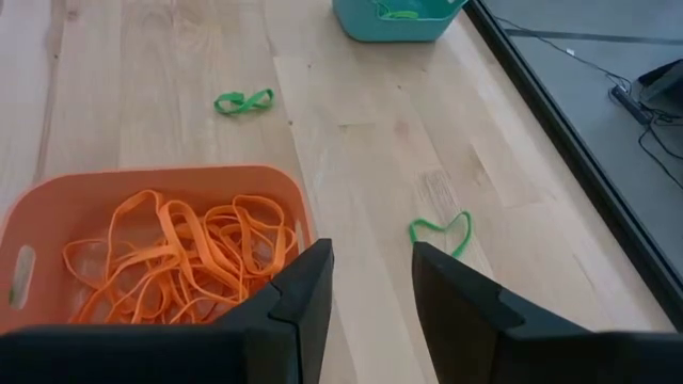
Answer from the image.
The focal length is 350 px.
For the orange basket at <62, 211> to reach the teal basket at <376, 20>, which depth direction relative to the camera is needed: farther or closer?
farther

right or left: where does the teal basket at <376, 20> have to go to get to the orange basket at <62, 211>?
left

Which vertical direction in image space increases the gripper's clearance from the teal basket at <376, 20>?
down

